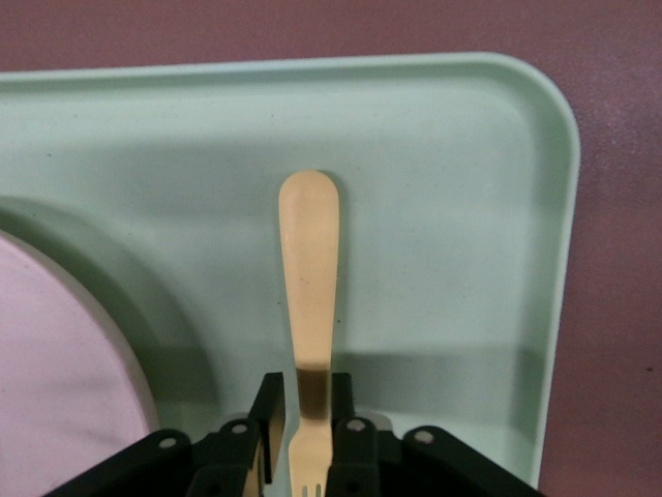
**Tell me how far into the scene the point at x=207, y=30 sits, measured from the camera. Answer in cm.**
14.5 centimetres

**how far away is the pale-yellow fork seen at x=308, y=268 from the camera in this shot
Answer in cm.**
14.3 centimetres

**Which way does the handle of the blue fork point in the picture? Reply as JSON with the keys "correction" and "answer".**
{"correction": "The fork is pale yellow, not blue.", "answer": "The handle points toward the top of the picture."}

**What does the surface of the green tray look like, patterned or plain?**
It is a plain, smooth surface with a few tiny dark specks.

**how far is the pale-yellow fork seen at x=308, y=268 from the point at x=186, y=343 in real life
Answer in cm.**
7.1 centimetres

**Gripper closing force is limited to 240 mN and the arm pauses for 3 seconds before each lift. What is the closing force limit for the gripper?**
240 mN

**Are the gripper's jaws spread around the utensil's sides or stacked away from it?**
The jaws are positioned on either side of the utensil.

